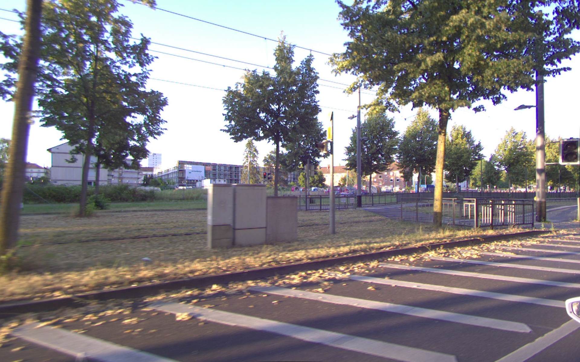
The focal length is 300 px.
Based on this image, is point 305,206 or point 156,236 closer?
point 156,236

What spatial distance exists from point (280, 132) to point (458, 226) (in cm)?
1427

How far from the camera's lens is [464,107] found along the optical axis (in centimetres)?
630

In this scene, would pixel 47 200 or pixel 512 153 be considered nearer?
pixel 47 200

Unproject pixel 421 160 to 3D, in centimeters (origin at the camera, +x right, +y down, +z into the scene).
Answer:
(1877, -317, 4316)

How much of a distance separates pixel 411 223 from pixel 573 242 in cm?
418

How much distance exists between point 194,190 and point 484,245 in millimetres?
37399

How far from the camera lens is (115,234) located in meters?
7.89

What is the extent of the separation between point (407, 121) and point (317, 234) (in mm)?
40638

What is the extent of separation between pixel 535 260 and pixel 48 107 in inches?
749

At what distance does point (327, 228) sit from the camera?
371 inches

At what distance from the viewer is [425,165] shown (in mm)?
45293

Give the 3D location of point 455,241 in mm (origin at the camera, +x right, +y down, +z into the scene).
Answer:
(4099, 1417, 7461)

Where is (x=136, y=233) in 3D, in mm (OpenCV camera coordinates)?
(-4270, 1320, 8149)

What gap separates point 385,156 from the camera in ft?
122

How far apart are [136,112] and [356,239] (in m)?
13.6

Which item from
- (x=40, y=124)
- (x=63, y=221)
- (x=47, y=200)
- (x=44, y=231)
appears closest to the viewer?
(x=44, y=231)

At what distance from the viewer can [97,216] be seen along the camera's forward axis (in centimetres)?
1336

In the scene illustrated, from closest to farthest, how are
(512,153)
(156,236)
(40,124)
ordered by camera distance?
(156,236) < (40,124) < (512,153)

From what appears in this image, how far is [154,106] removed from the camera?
13.8 metres

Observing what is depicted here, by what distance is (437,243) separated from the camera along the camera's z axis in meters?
7.01

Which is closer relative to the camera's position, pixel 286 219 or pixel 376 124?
pixel 286 219

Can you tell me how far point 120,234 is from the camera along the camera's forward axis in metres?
7.94
